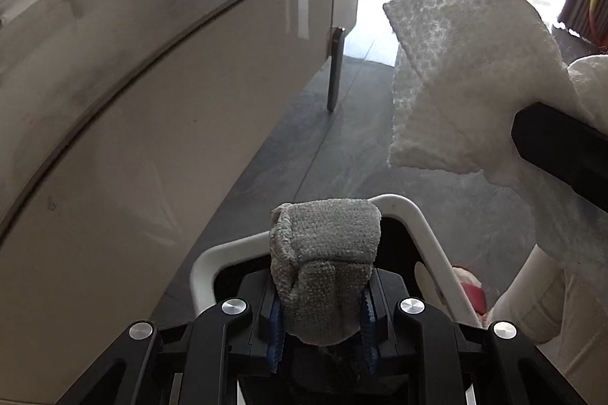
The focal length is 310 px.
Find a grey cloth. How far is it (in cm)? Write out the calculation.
Pixel: (324, 244)
Edges: (271, 272), (371, 272)
Apparent size = 371 - 271 = 100 px
Actual size: about 3.0 cm
Distance = focal length * actual size / apparent size = 310 * 3.0 / 100 = 9.3 cm
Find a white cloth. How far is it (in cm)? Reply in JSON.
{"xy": [478, 54], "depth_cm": 7.7}
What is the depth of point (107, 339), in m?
0.225
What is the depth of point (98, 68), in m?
0.187
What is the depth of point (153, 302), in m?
0.299
